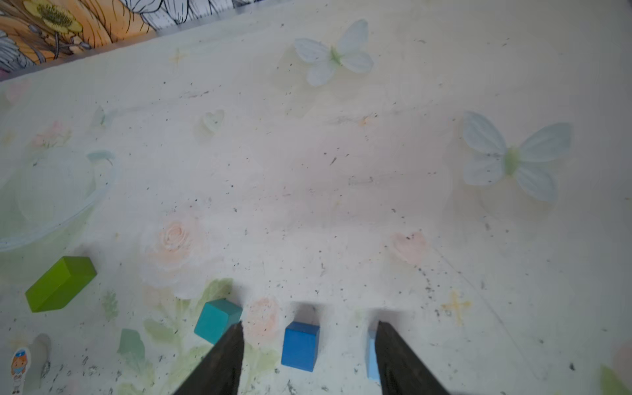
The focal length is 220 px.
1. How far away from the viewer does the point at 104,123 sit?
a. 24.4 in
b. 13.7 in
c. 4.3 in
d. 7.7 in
b
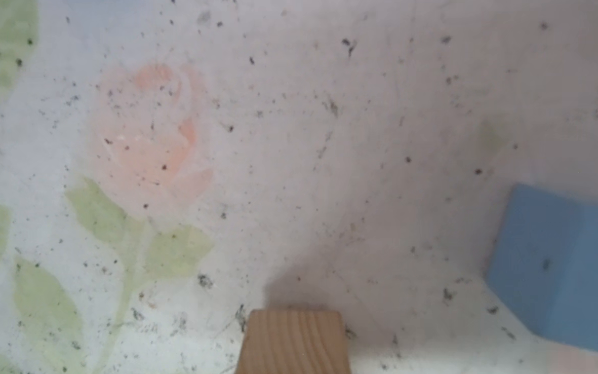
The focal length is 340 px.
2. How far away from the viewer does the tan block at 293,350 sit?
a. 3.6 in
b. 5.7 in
a
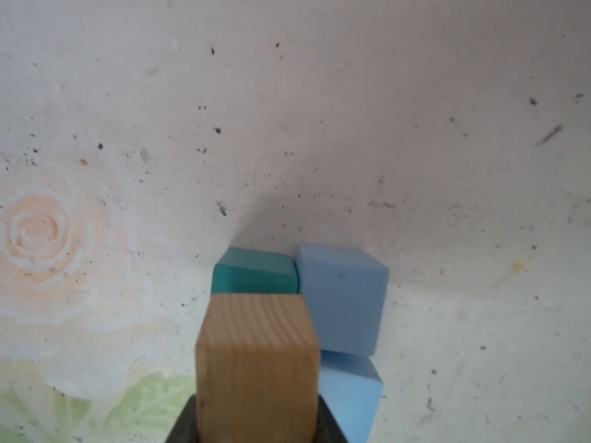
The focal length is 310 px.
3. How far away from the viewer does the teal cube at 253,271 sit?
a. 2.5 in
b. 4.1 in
b
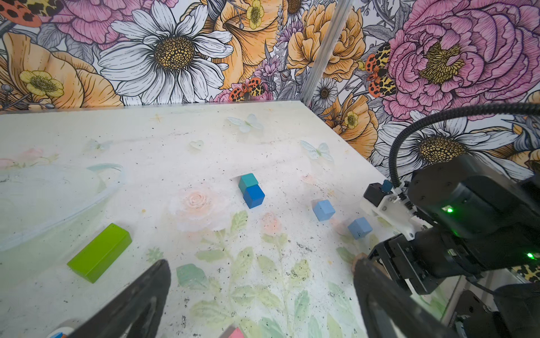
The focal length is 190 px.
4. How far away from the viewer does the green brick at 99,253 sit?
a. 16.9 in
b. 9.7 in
b
